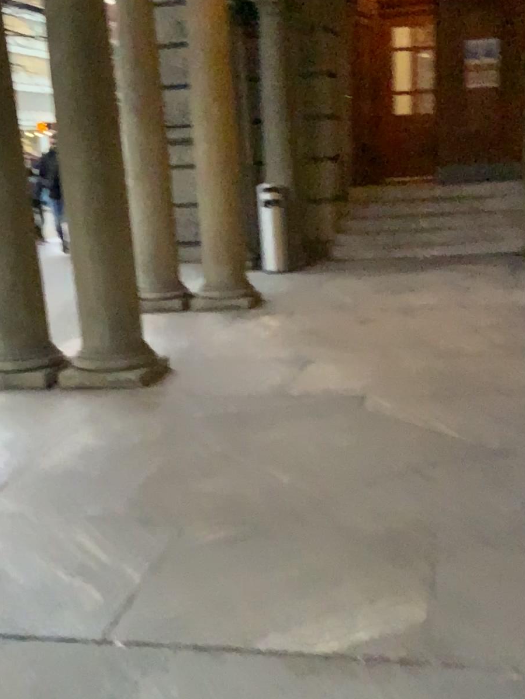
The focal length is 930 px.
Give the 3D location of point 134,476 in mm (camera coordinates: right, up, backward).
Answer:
(-585, -579, -4206)

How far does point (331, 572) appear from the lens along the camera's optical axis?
3.15 m

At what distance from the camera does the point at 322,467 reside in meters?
4.15

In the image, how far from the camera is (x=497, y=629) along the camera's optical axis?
272 centimetres

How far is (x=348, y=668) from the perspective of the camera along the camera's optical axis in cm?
257

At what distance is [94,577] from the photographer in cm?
323

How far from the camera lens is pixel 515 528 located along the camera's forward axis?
3.39 metres

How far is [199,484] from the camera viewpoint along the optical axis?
4050mm

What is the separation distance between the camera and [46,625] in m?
2.91

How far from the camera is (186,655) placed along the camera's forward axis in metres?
2.69
